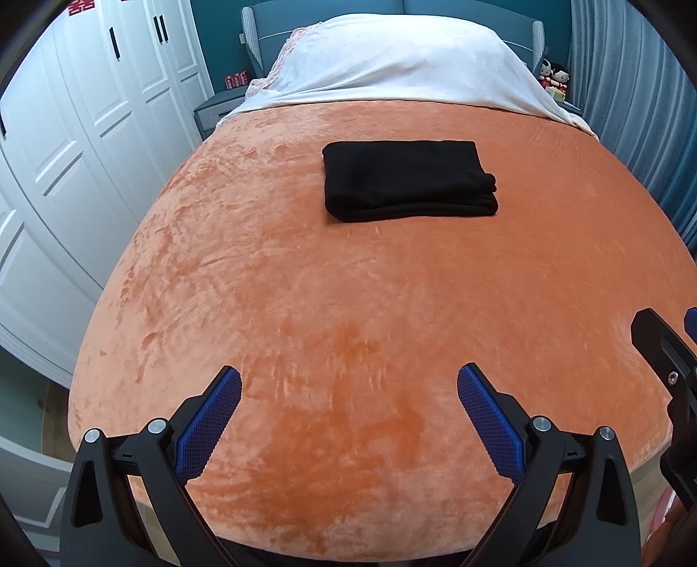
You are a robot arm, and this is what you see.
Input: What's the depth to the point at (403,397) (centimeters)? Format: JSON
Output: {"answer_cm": 25.4}
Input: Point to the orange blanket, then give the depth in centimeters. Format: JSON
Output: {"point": [348, 314], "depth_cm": 32.0}
